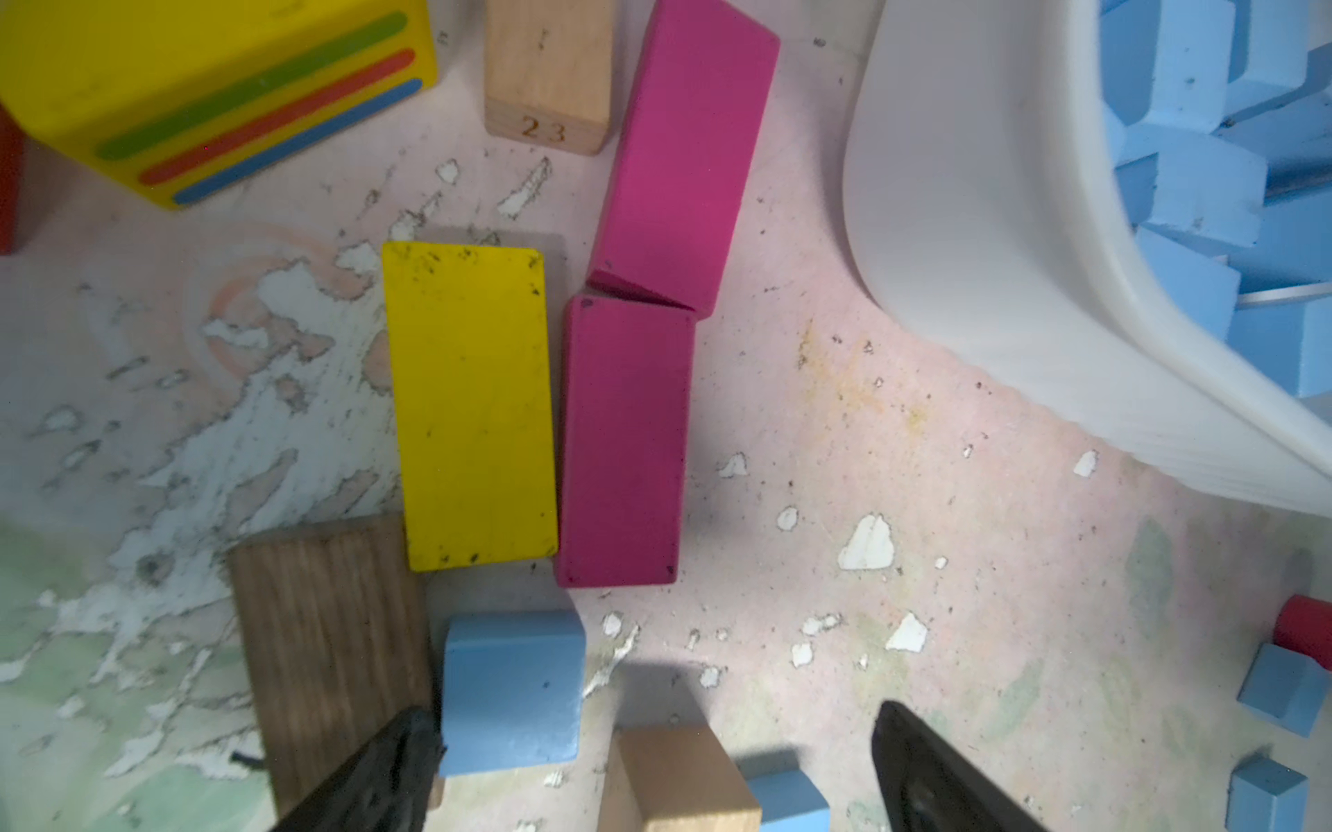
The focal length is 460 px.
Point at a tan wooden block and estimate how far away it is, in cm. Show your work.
Position in the image: (548, 39)
Opposite edges: (485, 73), (610, 77)
Span in pixels = sqrt((610 - 485)^2 + (77 - 73)^2) = 125 px
Actual span ≈ 2.5 cm
Distance = focal length * actual span / span in pixels = 460 * 2.5 / 125 = 9.2 cm
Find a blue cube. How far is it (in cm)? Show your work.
Position in the image: (510, 708)
Opposite edges: (442, 692), (580, 694)
Span in pixels = sqrt((580 - 442)^2 + (694 - 692)^2) = 138 px
Actual span ≈ 2.9 cm
Distance = focal length * actual span / span in pixels = 460 * 2.9 / 138 = 9.7 cm
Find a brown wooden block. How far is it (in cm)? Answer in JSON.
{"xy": [330, 604], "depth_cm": 9.0}
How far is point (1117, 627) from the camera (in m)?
0.189
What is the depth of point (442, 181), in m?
0.101
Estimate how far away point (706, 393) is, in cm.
12.4
